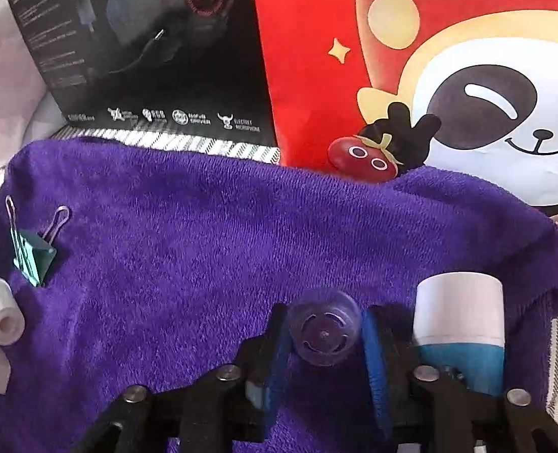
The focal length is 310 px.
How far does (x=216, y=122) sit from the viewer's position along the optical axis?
6.99 inches

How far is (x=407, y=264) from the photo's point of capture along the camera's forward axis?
0.118m

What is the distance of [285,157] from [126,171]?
8.6cm

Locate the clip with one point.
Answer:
[33,256]

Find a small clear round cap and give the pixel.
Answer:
(325, 334)

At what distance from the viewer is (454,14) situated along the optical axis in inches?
2.63

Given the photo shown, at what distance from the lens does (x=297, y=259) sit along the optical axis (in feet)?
0.446

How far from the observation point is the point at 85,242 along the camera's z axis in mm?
161

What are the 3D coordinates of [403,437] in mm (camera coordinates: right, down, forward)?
(29, 53, 59)

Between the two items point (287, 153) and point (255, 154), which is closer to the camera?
point (287, 153)

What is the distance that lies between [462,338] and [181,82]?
0.180 m

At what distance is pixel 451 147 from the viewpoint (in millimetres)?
105

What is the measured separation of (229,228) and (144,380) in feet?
0.270

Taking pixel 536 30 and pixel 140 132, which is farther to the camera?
pixel 140 132

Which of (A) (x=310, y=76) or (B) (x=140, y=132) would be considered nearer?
(A) (x=310, y=76)

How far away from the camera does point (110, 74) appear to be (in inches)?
6.44

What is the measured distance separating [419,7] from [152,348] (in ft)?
0.551

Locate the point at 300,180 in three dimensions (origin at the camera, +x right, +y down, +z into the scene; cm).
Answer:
(0.8, -1.8, 12.1)

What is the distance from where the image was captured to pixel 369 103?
0.108 m

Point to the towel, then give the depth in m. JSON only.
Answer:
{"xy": [219, 245], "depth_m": 0.145}
